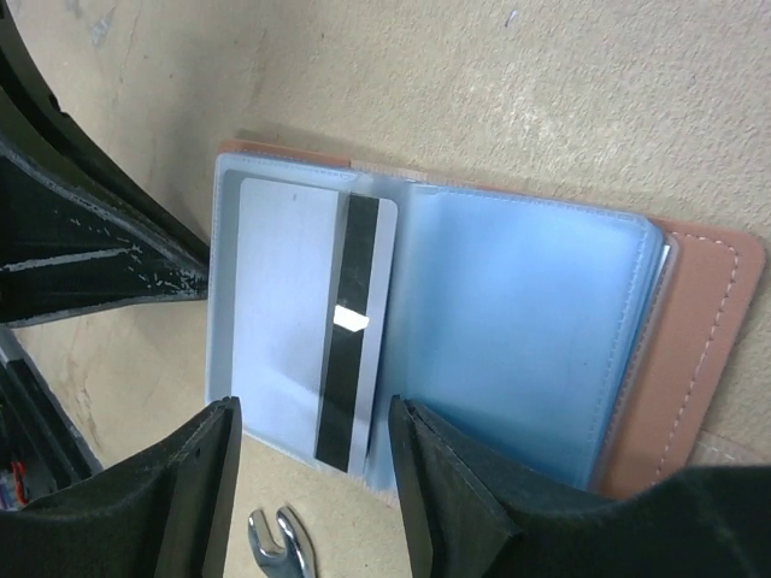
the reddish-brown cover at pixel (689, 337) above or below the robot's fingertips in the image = above
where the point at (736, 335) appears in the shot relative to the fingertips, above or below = above
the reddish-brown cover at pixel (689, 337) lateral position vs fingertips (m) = right by 0.08
